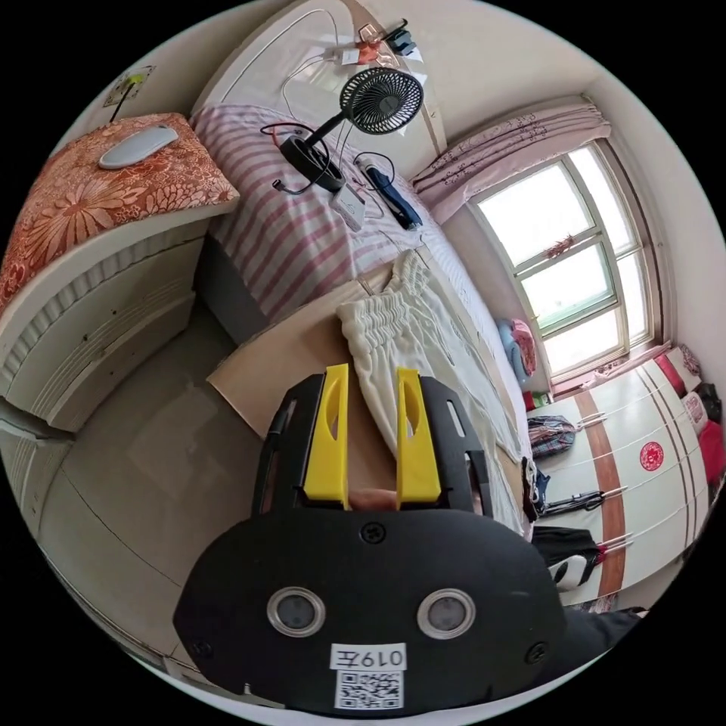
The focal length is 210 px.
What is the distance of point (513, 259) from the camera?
235.7 cm

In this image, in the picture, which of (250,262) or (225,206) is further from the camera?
(250,262)

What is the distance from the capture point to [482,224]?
2121mm

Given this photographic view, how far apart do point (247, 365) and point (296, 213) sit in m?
0.372

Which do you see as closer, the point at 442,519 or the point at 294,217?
the point at 442,519

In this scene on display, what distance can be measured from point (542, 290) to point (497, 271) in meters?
0.871

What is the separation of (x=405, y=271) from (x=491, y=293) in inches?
106.22

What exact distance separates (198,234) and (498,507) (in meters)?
1.166

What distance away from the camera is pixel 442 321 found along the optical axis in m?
0.612

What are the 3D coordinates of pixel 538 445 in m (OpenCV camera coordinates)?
(2.316, 1.035, 2.183)

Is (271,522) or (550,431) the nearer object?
(271,522)

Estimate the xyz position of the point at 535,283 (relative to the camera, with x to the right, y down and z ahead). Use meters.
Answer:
(2.485, -1.235, 2.381)

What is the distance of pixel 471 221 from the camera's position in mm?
2133

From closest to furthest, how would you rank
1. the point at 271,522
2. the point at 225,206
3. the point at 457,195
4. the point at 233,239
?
the point at 271,522 < the point at 225,206 < the point at 233,239 < the point at 457,195

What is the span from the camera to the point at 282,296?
0.472m

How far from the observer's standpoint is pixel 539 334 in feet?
8.708

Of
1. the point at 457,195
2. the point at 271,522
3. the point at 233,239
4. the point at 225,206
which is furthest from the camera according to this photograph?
the point at 457,195

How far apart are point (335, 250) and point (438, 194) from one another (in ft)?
8.245

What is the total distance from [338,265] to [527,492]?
163.1 centimetres

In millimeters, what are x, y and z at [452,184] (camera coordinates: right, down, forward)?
(1000, -2099, 1769)

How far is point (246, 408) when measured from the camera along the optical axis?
0.189 metres

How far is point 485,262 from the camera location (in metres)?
2.357

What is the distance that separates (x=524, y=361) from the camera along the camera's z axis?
2248 millimetres
